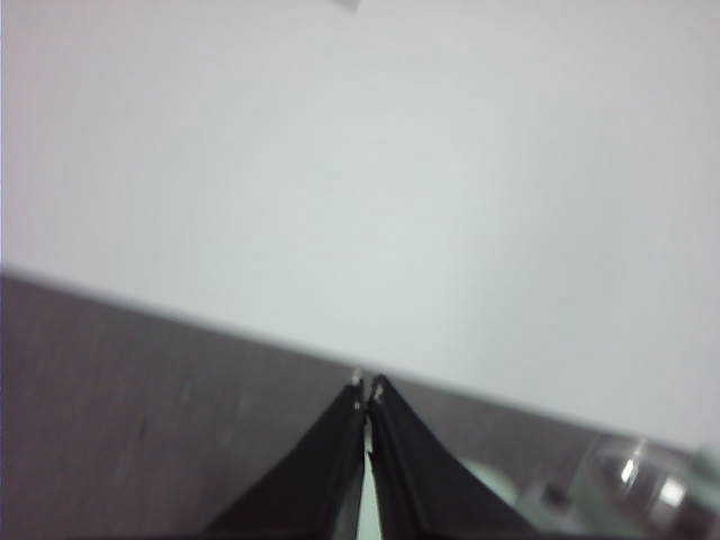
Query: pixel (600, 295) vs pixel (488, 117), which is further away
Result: pixel (600, 295)
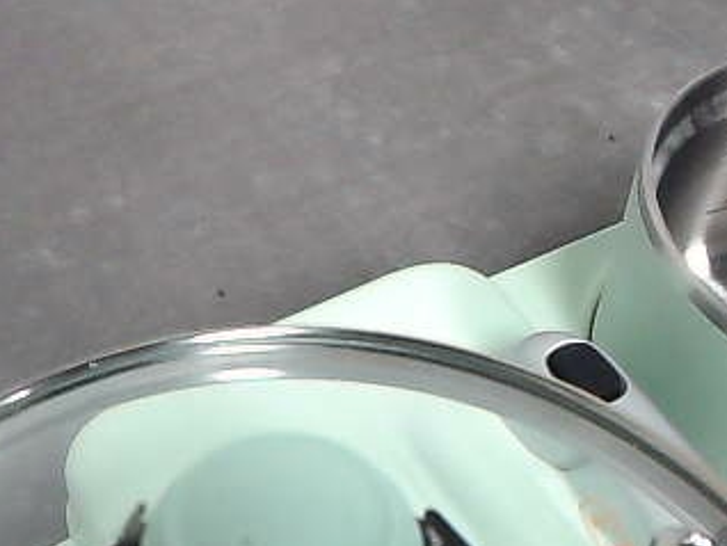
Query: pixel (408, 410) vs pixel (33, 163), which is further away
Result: pixel (33, 163)
